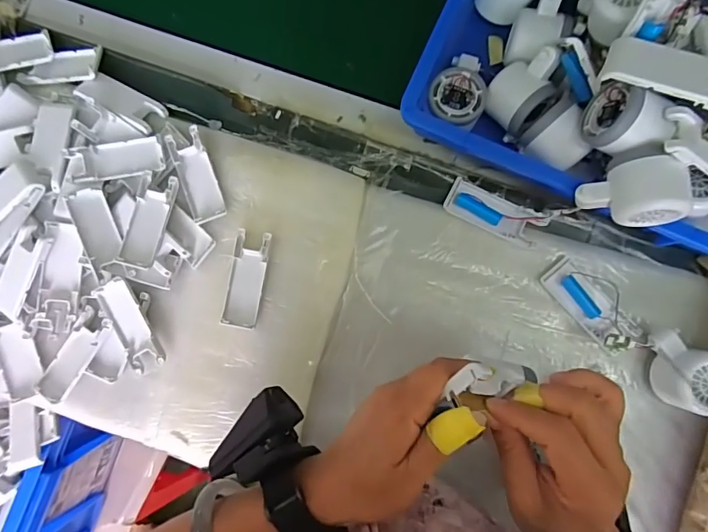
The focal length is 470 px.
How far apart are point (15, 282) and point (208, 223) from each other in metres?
0.212

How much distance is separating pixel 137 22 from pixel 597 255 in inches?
23.77

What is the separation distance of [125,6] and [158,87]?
0.137 meters

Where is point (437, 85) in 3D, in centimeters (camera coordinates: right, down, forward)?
(8.4, -18.2, 47.4)

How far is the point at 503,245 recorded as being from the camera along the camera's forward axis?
0.500 meters

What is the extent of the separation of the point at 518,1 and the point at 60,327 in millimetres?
596

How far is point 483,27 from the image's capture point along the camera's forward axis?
521mm

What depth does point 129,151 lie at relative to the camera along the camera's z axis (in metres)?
0.511

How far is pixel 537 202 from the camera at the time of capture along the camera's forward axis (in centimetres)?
52.7

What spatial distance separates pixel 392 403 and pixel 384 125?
341 mm

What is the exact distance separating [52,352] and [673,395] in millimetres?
641

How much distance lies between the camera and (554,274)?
0.498 metres

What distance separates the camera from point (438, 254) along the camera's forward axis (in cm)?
51.1

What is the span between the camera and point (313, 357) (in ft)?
1.640

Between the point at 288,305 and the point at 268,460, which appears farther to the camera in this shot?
the point at 288,305

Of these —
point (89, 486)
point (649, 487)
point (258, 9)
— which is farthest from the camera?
point (89, 486)

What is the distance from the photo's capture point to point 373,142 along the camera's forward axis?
20.69 inches

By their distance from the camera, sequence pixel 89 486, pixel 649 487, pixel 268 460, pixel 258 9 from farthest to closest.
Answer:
pixel 89 486 → pixel 258 9 → pixel 649 487 → pixel 268 460

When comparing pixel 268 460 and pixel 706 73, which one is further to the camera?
pixel 706 73

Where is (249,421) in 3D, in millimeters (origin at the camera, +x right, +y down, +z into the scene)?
(-70, 104, 313)

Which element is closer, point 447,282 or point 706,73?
point 706,73

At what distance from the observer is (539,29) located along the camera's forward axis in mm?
470

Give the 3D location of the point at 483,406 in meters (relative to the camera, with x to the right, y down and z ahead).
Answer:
(0.080, 0.086, 0.291)
